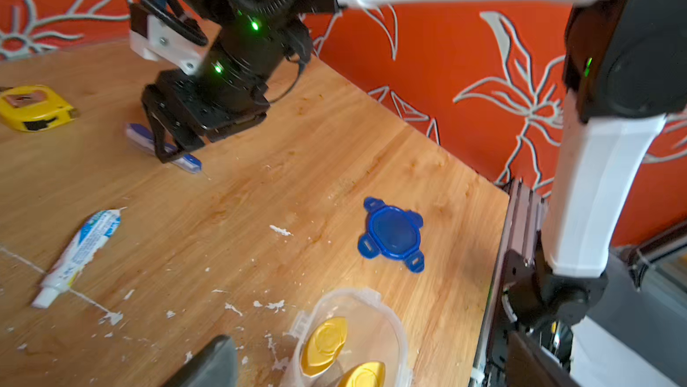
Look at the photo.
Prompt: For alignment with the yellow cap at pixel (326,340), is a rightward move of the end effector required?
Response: no

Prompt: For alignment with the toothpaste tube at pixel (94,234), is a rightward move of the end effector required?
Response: no

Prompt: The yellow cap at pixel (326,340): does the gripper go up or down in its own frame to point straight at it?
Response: down

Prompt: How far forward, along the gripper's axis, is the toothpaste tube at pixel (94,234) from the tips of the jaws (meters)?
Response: 0.18 m

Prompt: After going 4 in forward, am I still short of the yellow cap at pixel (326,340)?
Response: no

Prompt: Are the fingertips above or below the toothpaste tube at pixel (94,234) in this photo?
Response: below

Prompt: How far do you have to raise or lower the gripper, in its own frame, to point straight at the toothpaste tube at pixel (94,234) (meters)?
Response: down by 0.09 m

